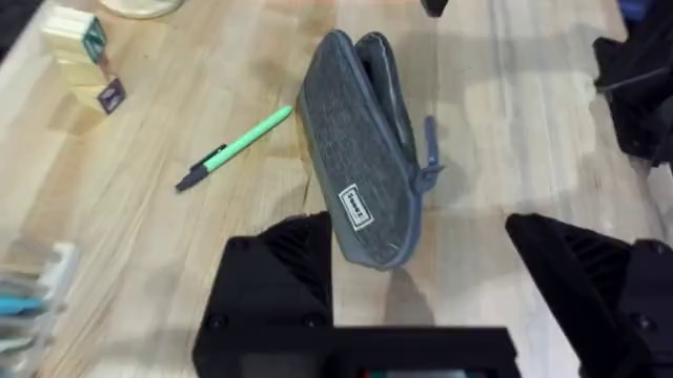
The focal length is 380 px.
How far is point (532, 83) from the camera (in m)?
0.51
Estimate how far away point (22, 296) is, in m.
0.24
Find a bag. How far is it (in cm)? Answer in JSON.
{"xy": [374, 182], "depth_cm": 31.6}
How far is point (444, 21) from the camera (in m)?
0.53
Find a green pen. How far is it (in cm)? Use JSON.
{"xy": [202, 169], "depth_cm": 35.8}
